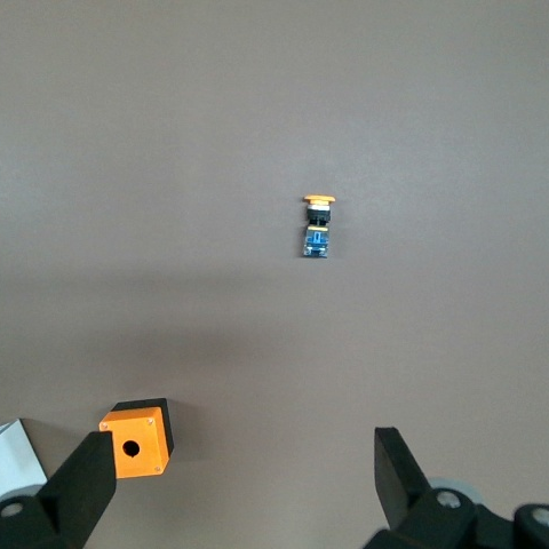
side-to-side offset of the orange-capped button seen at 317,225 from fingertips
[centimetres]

6.8 centimetres right

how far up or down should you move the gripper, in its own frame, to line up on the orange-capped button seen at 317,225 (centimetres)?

7.7 centimetres up

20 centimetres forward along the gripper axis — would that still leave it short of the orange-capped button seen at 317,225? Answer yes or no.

yes

